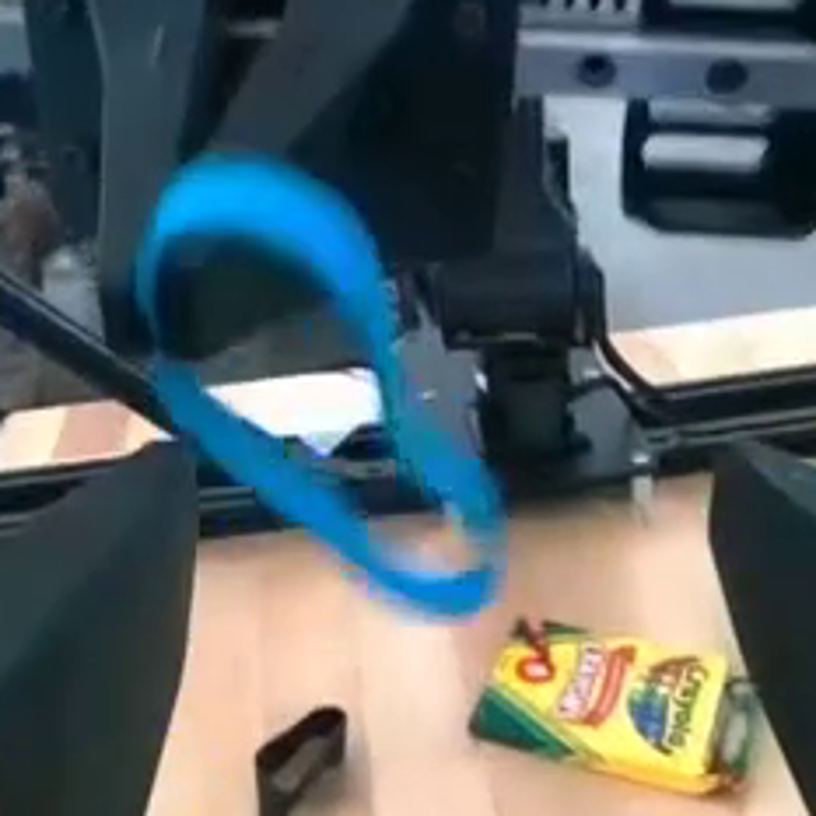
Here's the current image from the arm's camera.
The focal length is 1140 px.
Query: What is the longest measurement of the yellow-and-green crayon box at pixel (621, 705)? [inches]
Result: Around 4.3 inches, longest side.
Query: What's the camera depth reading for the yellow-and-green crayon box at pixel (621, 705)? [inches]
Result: Looks like 19.0 inches.
